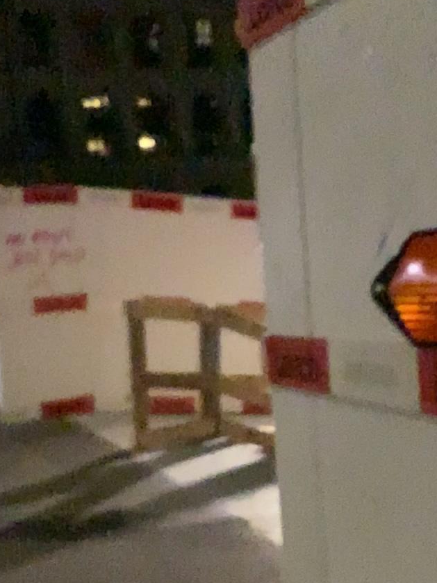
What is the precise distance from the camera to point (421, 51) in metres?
2.34

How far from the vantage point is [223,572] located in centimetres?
468

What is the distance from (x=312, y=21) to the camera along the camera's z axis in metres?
2.90

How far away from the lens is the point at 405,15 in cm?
239

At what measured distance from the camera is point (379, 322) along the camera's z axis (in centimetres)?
265

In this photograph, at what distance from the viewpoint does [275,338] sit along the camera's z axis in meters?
3.35

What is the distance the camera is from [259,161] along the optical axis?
3.36m

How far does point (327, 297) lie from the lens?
2.91 metres

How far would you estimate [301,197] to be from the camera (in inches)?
122
